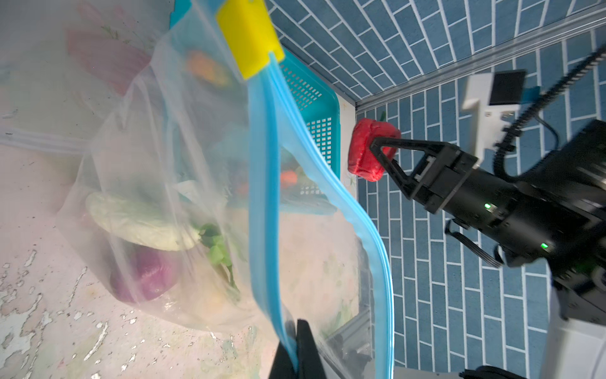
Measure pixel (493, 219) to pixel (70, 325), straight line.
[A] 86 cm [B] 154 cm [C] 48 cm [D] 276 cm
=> [C]
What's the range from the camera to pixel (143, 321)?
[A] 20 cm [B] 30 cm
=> [B]
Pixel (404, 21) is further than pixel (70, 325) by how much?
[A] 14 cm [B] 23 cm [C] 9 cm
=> [B]
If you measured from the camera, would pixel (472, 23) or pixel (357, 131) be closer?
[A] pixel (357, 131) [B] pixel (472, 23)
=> [A]
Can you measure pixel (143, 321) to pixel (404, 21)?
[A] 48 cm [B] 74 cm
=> [B]
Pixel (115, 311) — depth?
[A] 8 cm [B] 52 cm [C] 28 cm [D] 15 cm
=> [C]
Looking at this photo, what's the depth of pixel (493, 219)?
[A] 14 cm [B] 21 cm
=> [B]
